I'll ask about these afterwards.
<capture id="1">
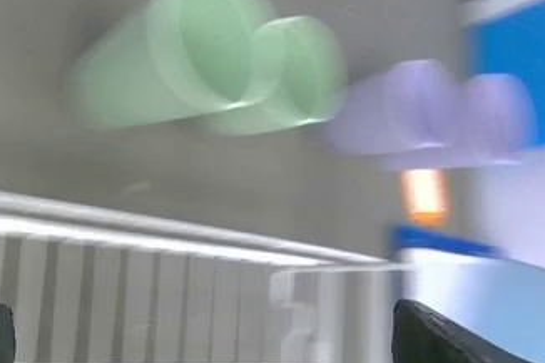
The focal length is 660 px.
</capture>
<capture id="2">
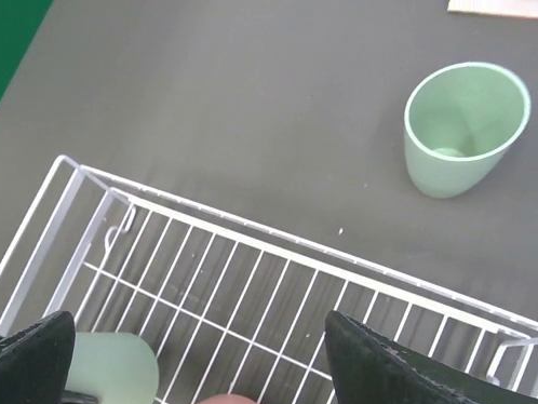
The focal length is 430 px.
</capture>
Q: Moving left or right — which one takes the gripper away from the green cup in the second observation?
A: left
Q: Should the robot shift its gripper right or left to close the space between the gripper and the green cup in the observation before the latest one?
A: left
